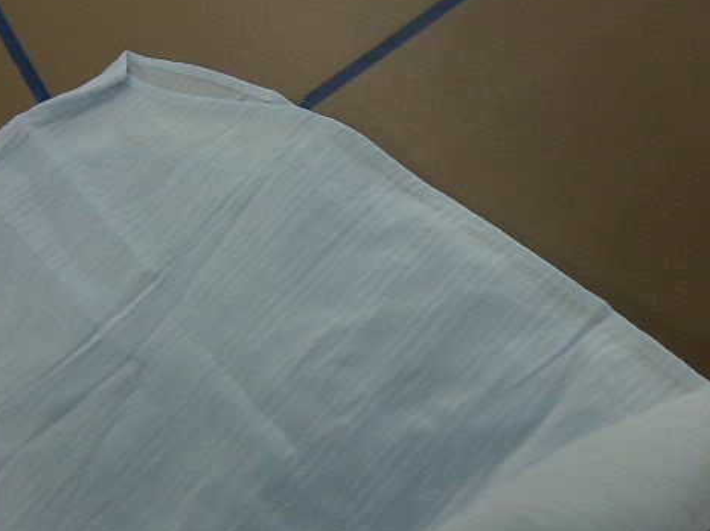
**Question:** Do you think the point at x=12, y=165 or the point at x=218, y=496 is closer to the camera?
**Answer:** the point at x=218, y=496

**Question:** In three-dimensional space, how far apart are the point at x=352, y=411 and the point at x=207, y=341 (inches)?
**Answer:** 3.5 inches

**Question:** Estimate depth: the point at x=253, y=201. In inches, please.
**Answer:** 16.0 inches

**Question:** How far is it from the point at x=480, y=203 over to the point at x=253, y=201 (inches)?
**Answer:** 5.1 inches

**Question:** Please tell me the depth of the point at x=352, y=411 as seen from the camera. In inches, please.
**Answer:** 14.2 inches

